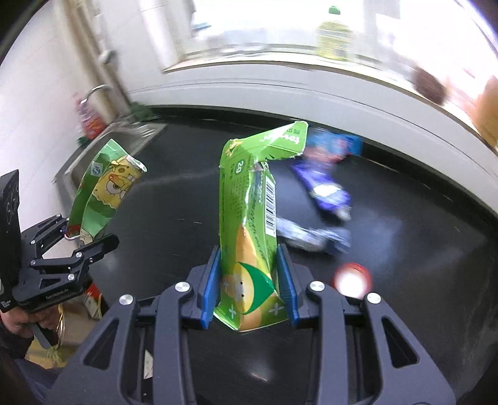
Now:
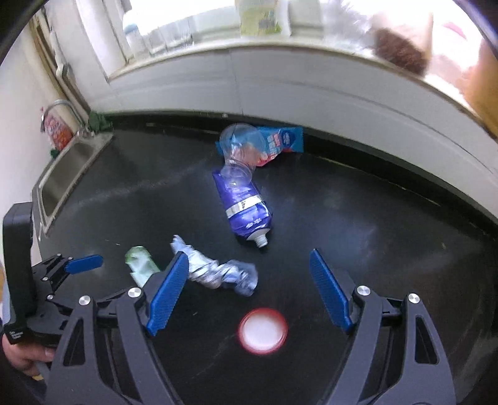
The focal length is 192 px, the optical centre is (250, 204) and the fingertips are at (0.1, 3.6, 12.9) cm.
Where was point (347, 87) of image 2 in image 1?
[396, 110]
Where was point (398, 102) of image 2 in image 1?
[428, 124]
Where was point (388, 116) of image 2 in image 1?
[421, 134]
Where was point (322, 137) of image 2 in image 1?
[374, 145]
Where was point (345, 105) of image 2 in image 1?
[393, 123]
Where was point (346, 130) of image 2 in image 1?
[392, 142]
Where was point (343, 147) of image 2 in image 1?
[390, 154]
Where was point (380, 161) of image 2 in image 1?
[414, 166]
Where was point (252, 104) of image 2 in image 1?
[322, 114]
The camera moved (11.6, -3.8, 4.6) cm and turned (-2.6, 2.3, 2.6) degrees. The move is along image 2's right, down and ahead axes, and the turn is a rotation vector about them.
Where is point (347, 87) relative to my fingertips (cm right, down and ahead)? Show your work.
Match in image 1: (396, 110)
Lens distortion: too large to triangulate
Depth: about 18.7 cm
Right of the camera: about 12.4 cm
Down from the camera: about -14.9 cm
Offset = (right, down, depth) - fingertips = (12.4, -14.9, 18.7) - (0.1, 3.6, 12.9) = (12.3, -18.5, 5.8) cm
Between the fingers? no
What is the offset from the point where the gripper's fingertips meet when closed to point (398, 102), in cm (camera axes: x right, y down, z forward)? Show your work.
Match in image 1: (428, 124)
Lens distortion: too large to triangulate
Depth: about 15.9 cm
Right of the camera: about 18.6 cm
Down from the camera: about -12.7 cm
Offset = (right, down, depth) - fingertips = (18.6, -12.7, 15.9) - (0.1, 3.6, 12.9) = (18.5, -16.3, 3.0) cm
Between the fingers? no
